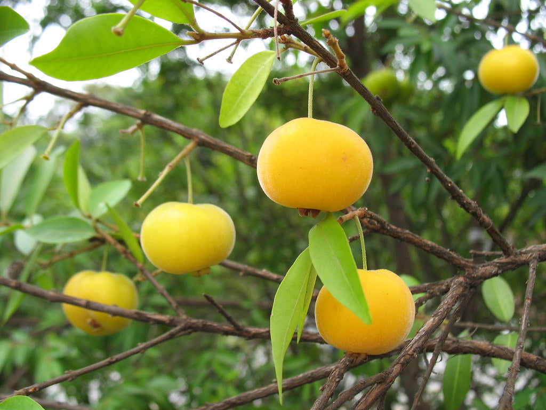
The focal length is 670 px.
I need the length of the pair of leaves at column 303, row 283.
around 4.4 cm

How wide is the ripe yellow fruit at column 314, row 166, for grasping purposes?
around 2.9 cm

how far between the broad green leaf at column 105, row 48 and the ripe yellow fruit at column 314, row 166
around 6.2 cm

